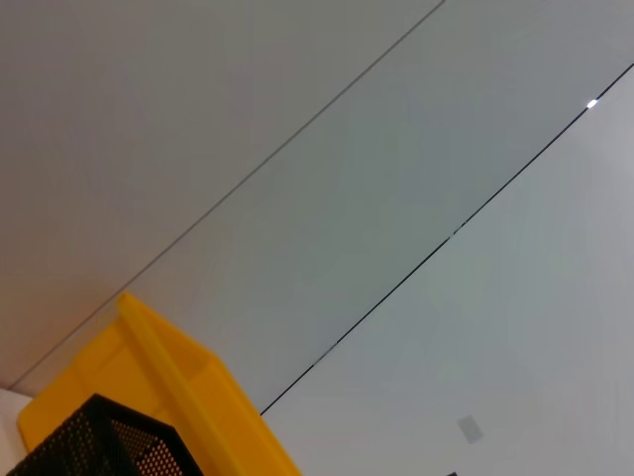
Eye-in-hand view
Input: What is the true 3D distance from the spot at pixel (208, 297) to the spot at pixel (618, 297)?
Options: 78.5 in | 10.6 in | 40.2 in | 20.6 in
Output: 20.6 in
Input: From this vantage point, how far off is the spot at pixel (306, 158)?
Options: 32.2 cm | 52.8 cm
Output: 52.8 cm
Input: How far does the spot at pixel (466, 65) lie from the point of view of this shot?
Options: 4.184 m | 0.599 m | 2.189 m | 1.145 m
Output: 0.599 m
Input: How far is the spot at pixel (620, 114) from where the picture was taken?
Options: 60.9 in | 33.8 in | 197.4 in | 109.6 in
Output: 33.8 in
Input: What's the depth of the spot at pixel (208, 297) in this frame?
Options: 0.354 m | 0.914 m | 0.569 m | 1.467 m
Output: 0.569 m
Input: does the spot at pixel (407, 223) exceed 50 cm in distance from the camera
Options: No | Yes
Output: Yes
